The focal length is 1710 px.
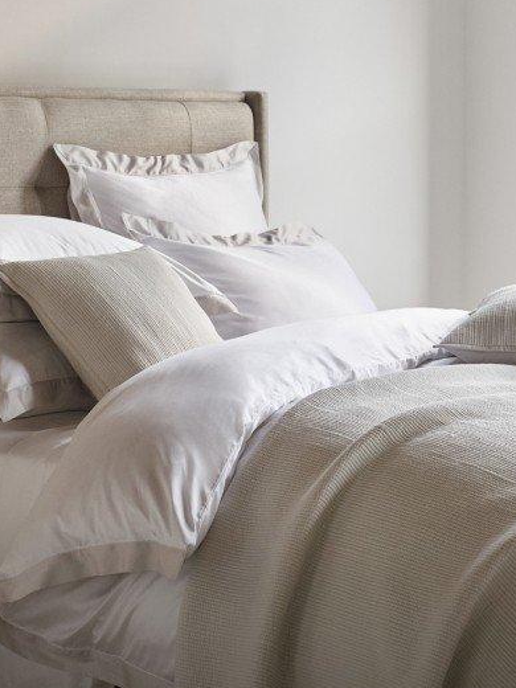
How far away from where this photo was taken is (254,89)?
4.36 m

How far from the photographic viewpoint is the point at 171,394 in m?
2.57

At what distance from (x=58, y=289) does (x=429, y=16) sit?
2280mm

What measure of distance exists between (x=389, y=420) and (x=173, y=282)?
729 millimetres

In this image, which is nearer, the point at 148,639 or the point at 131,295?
the point at 148,639

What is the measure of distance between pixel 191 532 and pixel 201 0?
2.07 m

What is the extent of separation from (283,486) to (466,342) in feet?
2.59

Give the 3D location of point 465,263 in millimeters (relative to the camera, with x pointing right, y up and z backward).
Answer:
(619, 240, -5129)

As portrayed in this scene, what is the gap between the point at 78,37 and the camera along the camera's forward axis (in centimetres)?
385

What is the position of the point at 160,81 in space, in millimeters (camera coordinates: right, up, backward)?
(-233, 631, -4075)

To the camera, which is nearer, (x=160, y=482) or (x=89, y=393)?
(x=160, y=482)

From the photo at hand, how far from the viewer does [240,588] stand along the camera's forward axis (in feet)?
7.94

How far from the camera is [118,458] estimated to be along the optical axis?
2.49 meters

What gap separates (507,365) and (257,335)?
0.51 m

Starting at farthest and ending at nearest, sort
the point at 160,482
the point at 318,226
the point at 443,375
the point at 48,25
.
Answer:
the point at 318,226, the point at 48,25, the point at 443,375, the point at 160,482

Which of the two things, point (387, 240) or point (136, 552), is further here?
point (387, 240)

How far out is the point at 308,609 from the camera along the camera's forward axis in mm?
2379

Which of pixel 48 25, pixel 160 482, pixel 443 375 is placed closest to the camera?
pixel 160 482

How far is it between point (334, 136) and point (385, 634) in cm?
253

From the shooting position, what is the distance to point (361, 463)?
8.01ft

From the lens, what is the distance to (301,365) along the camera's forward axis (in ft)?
8.95

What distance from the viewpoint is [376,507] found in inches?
93.5

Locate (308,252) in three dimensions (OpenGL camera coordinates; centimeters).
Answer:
(11, 21, -380)
